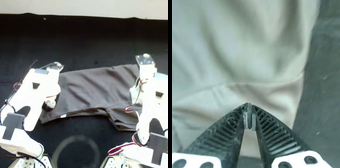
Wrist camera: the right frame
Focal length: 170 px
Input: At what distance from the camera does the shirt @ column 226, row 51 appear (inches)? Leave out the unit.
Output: 6.0
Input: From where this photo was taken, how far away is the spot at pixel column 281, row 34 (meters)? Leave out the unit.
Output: 0.150
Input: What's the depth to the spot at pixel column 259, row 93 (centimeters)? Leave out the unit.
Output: 15.9
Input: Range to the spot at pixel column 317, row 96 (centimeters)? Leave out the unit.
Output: 17.0
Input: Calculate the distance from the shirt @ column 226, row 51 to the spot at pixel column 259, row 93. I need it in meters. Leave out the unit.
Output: 0.050
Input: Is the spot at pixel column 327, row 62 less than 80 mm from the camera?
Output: No
